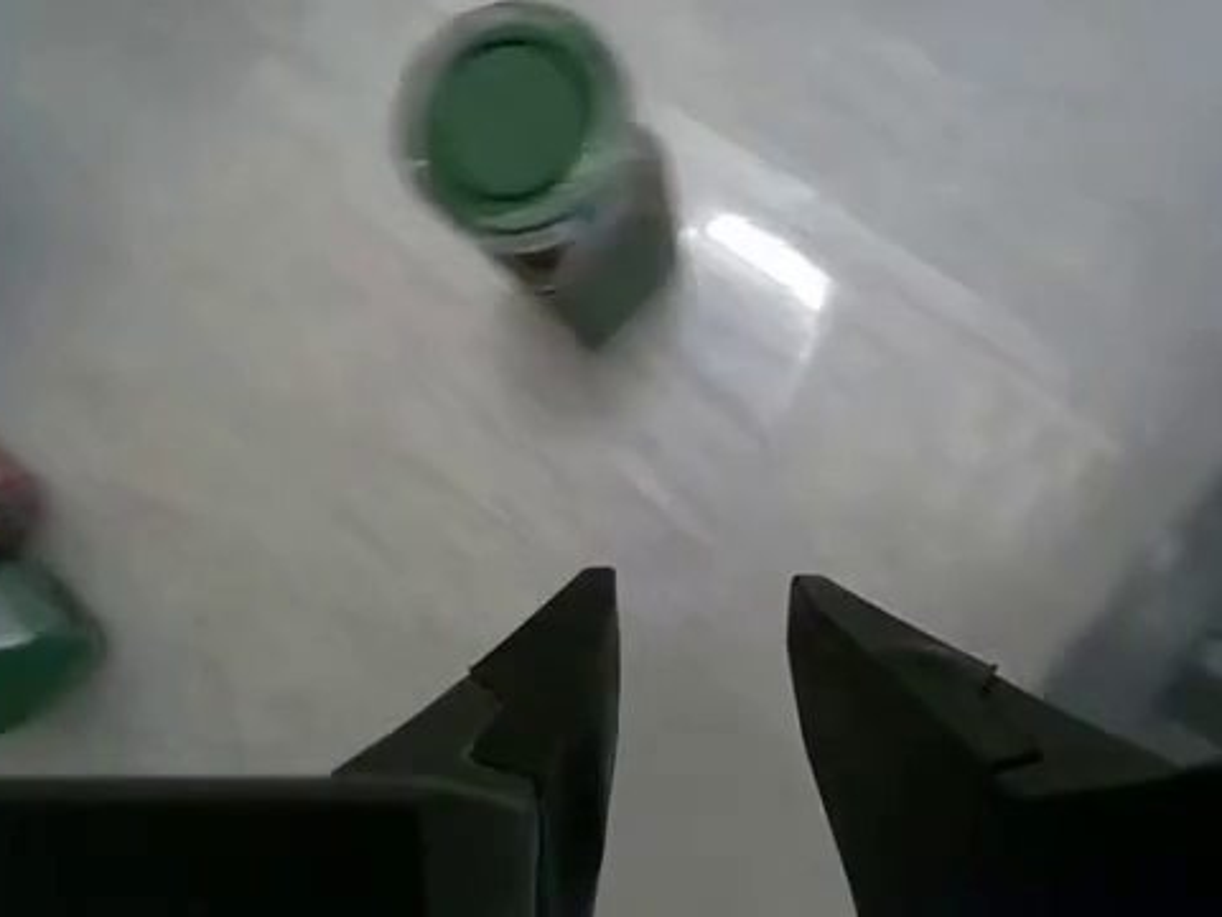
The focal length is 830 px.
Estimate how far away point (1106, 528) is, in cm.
23.9
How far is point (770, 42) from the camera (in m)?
0.254
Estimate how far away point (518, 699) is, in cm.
6.9
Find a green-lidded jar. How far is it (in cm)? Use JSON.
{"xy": [533, 161], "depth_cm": 15.0}
